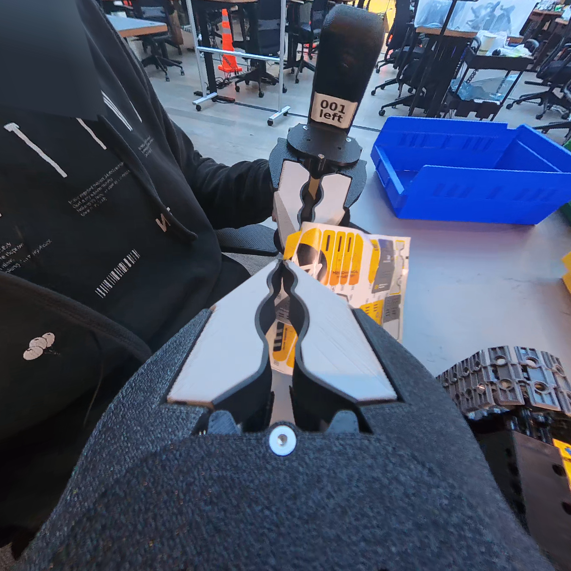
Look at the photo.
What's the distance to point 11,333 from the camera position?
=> 13.9 cm
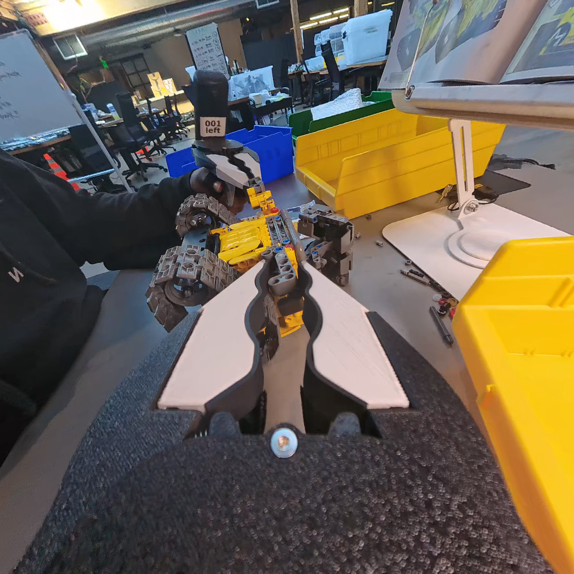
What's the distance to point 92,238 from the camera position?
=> 40.2 cm
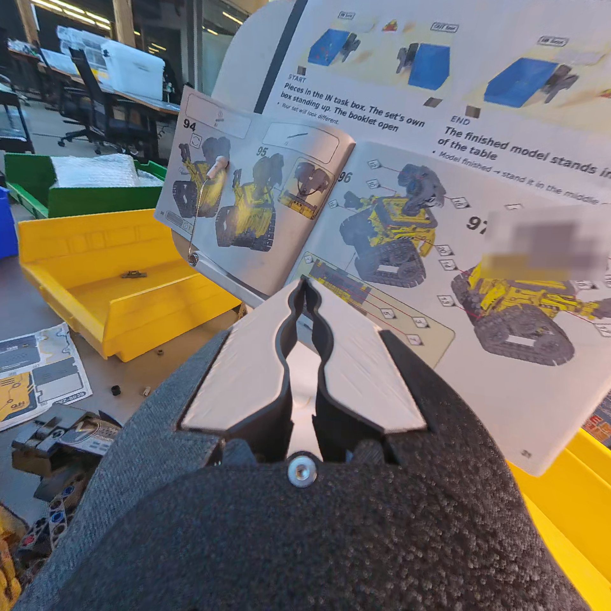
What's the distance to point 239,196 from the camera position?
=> 21.2 cm
